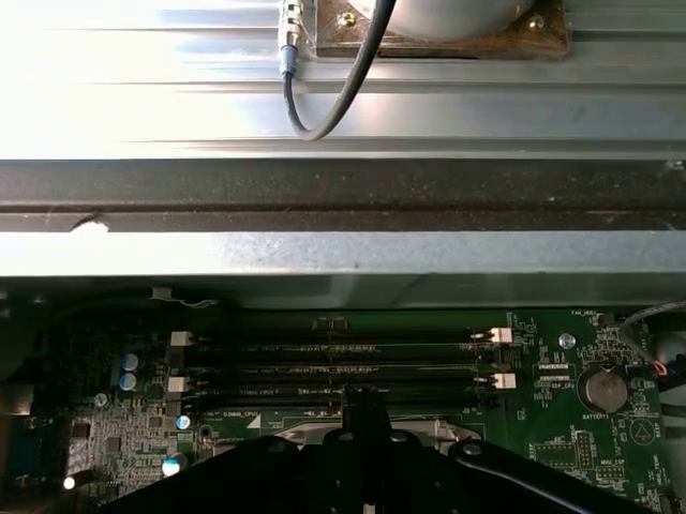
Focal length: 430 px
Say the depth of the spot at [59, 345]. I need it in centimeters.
about 20.9 centimeters
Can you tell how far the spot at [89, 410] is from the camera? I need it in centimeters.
about 20.3 centimeters
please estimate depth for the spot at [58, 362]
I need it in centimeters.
about 20.7 centimeters
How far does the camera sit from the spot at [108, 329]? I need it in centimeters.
about 21.1 centimeters
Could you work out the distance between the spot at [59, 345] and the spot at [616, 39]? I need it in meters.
about 0.383 meters
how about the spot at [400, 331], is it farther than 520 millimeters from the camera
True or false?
false
